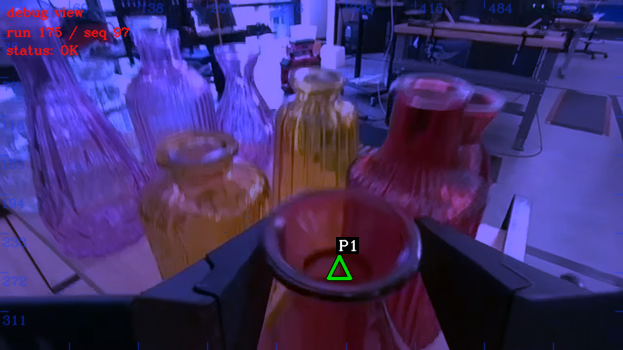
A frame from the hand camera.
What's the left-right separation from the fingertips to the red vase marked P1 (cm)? 0.4 cm to the left
